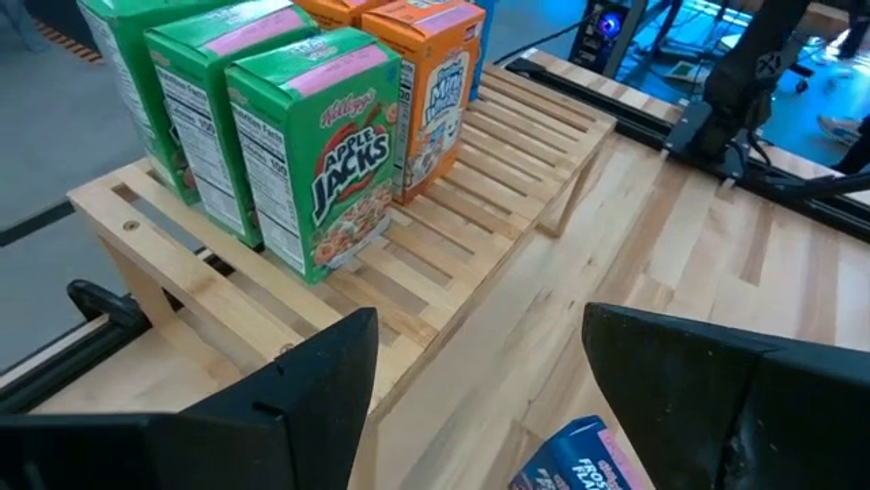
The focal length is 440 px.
Prompt: Is the green cereal box at <316, 89> or the blue box at <578, 462> nearer my end effector?
Response: the green cereal box

Prompt: Along the gripper's forward direction, how far do the fingertips have left to the orange box at <430, 29> (millimeters)?
Response: 166mm

Prompt: How far to the left or right of where the gripper is pointing is the orange box at <430, 29> (millimeters)?
Response: left: 16mm

